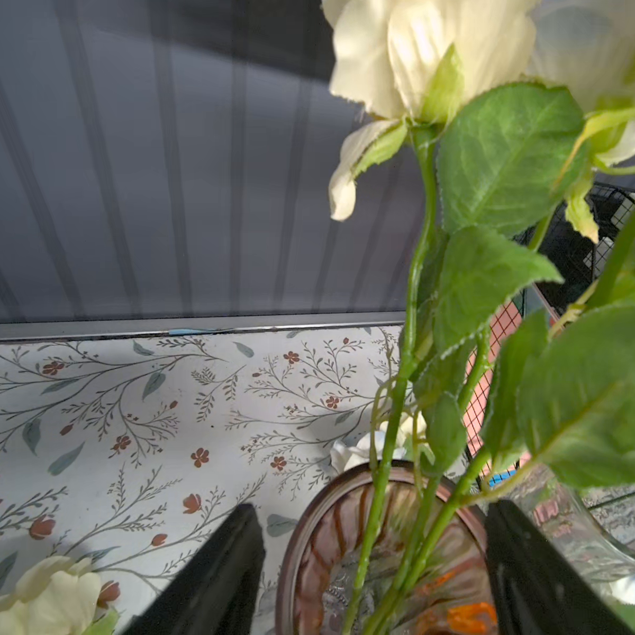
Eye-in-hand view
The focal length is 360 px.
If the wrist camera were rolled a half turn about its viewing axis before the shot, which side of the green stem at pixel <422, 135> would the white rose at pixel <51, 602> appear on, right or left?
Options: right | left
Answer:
right
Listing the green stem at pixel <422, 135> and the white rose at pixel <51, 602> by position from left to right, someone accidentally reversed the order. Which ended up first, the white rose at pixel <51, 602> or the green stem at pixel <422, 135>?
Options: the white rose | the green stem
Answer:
the green stem
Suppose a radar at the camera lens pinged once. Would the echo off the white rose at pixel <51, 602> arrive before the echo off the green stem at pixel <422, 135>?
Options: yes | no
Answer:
no
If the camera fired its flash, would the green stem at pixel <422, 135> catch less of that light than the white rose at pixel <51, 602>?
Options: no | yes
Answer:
no
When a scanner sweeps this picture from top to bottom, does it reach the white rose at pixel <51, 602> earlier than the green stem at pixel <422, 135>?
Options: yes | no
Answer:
no
